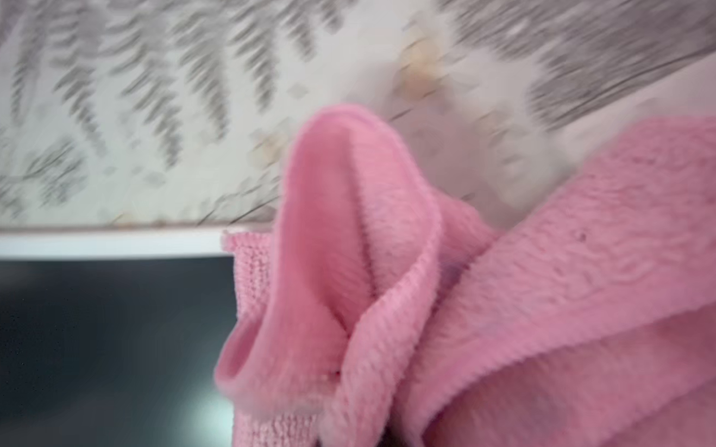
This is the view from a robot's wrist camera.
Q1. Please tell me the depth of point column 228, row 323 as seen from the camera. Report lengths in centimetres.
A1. 11.5 cm, roughly.

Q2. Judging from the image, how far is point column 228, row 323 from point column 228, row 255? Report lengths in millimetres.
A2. Around 20 mm, point to point.

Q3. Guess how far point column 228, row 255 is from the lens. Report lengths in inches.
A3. It's about 4.6 in away.

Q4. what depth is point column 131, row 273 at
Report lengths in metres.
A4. Its depth is about 0.121 m.

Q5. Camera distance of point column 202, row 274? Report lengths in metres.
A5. 0.118 m.

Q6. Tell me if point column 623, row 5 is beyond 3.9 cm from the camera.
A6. yes

